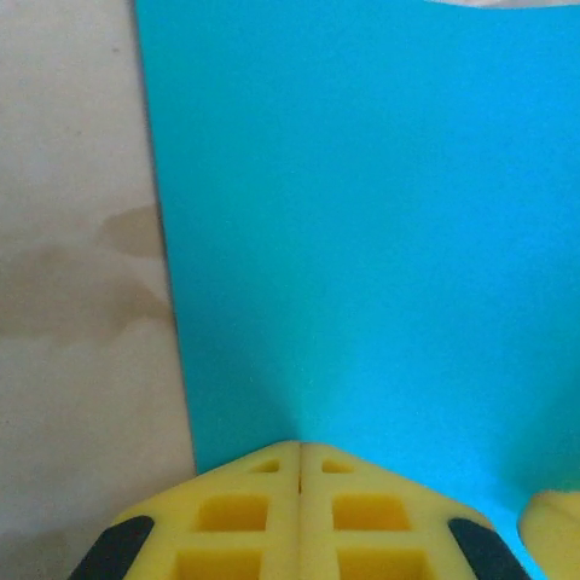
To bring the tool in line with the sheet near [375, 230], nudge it right.
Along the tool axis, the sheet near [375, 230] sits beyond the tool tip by 1.2cm.
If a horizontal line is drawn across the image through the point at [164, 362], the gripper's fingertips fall below it.
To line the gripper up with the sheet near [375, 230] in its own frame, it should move 1.3cm to the right and 4.5cm up.
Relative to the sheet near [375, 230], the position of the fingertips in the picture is lower.
